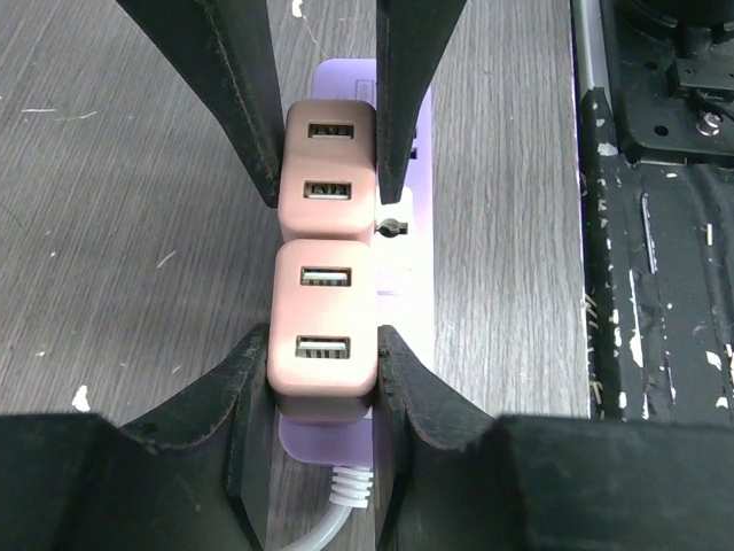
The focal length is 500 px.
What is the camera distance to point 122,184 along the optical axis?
0.221 m

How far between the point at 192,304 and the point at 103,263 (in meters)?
0.045

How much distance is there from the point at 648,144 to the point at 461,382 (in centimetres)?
14.1

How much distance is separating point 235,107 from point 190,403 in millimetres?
66

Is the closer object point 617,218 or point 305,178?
point 305,178

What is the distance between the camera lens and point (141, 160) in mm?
227

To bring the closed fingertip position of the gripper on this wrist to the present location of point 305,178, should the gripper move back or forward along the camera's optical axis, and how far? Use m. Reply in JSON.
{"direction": "back", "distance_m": 0.020}

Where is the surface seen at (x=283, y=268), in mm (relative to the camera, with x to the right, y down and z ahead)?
(-21, -2, 121)

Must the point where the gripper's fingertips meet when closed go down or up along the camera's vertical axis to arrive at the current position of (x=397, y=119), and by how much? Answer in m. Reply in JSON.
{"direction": "up", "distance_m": 0.054}

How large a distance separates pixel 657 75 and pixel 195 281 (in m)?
0.240

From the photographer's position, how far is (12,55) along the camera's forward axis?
251 millimetres

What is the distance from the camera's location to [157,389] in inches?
7.24

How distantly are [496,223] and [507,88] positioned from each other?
79mm

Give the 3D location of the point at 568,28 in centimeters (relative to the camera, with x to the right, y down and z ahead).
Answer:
(10.8, -13.3, 27.4)

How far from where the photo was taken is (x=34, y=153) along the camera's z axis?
0.226 meters

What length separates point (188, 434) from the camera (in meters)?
0.033

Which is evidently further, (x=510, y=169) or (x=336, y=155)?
(x=510, y=169)

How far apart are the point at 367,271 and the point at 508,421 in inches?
3.47

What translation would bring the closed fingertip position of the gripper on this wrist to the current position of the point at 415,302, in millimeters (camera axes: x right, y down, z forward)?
(30, -10, 19)

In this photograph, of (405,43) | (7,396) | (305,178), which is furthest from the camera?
(7,396)

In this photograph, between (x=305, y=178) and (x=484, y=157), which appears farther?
(x=484, y=157)

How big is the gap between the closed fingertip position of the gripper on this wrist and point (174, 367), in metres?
0.074

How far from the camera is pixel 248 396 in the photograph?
0.284 feet

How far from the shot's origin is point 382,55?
0.102m

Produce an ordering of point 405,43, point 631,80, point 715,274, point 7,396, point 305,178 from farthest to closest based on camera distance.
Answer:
1. point 631,80
2. point 715,274
3. point 7,396
4. point 305,178
5. point 405,43

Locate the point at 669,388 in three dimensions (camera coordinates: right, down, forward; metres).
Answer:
(0.114, 0.043, 0.195)

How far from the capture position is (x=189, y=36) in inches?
3.59
